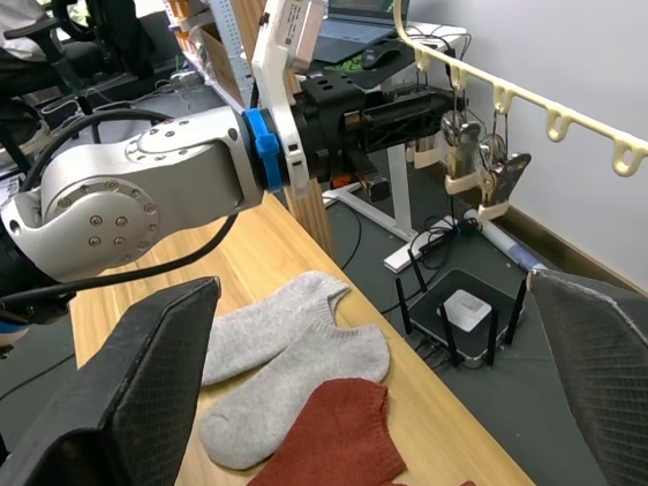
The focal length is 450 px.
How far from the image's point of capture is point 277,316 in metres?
0.477

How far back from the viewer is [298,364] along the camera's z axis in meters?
0.427

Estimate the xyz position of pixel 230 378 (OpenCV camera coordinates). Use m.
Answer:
(-0.091, 0.131, 0.438)

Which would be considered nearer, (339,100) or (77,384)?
(77,384)

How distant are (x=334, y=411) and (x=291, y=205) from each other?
1.046 ft

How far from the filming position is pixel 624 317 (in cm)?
7.2

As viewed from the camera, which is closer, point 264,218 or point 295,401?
point 295,401

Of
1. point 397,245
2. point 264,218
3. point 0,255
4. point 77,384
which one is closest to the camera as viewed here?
point 77,384

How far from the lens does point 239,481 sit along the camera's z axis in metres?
0.366

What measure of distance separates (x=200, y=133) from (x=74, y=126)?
6.8 cm

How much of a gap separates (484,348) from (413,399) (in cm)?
73.0

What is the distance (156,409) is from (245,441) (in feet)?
1.124

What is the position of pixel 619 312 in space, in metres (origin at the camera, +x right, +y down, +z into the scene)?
(0.049, 0.012, 0.073)

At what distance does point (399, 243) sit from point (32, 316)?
1.257 m

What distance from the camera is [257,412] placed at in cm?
39.4

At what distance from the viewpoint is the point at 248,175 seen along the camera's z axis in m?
0.256

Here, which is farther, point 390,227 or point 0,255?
point 390,227

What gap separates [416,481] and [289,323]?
0.194 m

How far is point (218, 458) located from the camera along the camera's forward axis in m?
0.379

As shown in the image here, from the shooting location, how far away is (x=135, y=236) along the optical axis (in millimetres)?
243

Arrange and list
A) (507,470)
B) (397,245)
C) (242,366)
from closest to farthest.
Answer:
(507,470) → (242,366) → (397,245)

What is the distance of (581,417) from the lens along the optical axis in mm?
83

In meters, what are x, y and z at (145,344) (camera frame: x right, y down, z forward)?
(-0.028, 0.016, 0.070)
